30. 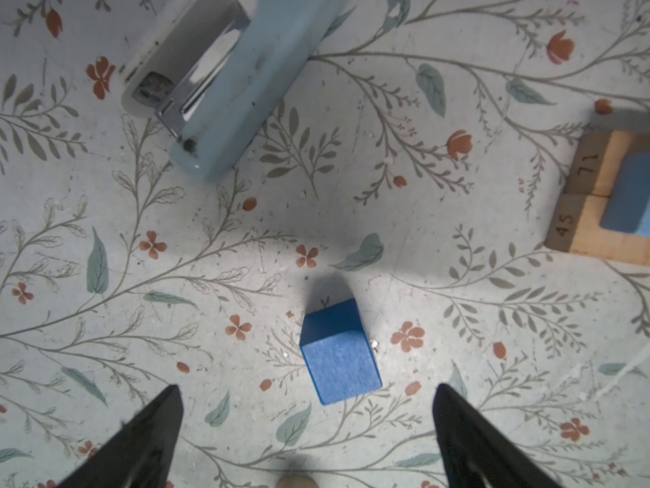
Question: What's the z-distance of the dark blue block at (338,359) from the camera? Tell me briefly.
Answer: Depth: 4.8 inches.

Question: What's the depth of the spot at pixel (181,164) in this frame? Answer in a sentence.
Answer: It's roughly 4.3 inches from the lens.

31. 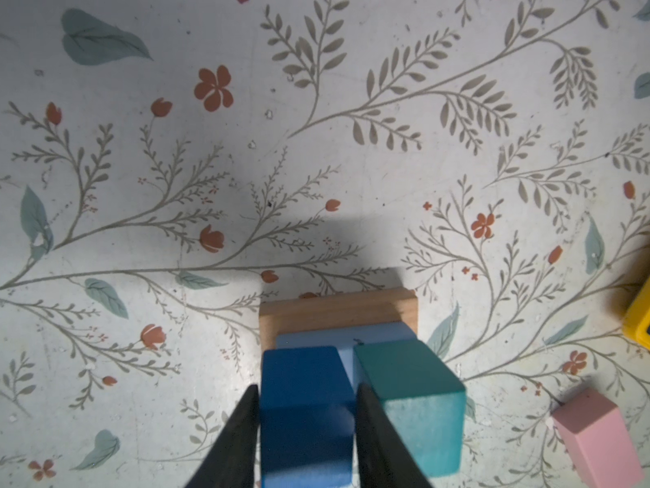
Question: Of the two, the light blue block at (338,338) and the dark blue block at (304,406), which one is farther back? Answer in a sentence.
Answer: The light blue block is further away.

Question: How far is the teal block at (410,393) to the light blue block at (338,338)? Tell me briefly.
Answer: ~1.5 inches

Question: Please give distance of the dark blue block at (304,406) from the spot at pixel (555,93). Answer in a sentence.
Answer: They're about 6.9 inches apart.

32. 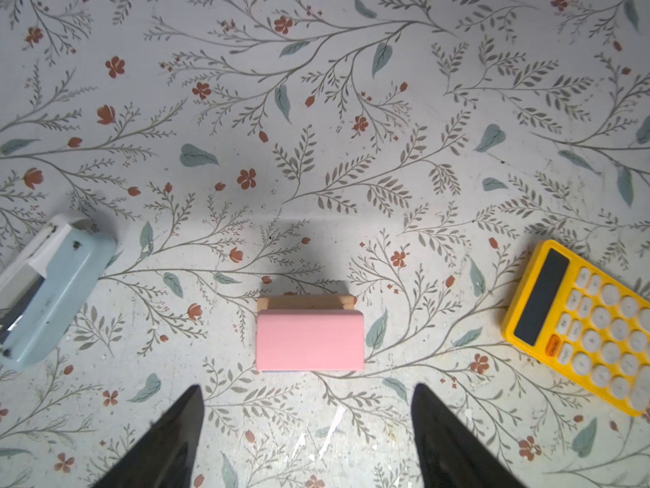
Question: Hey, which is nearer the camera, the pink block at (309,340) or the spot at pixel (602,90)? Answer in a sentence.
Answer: The pink block at (309,340) is closer to the camera.

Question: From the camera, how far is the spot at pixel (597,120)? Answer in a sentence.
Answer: Its depth is about 10.6 inches.

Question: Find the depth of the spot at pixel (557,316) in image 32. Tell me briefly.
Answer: 9.2 inches or so.

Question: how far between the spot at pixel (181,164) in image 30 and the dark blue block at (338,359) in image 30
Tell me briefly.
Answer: Approximately 4.0 inches.

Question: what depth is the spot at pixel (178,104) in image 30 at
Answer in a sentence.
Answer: It's about 4.2 inches away.

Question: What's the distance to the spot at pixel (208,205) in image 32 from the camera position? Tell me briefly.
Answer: Approximately 8.7 inches.

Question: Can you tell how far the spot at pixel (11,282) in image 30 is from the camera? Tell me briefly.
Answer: Roughly 5.7 inches from the viewpoint.

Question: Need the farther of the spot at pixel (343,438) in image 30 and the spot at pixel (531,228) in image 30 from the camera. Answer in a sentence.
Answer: The spot at pixel (343,438) in image 30 is more distant.

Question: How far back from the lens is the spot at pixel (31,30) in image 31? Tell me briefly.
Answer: Estimated at 3.8 inches.

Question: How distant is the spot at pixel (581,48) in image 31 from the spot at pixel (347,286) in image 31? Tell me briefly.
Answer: About 6.1 inches apart.

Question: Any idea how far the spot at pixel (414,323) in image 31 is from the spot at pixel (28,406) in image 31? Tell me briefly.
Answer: Somewhere around 7.4 inches.

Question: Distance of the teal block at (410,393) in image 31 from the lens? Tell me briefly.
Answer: Somewhere near 3.5 inches.

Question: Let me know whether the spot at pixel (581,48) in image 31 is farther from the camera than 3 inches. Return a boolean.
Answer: True

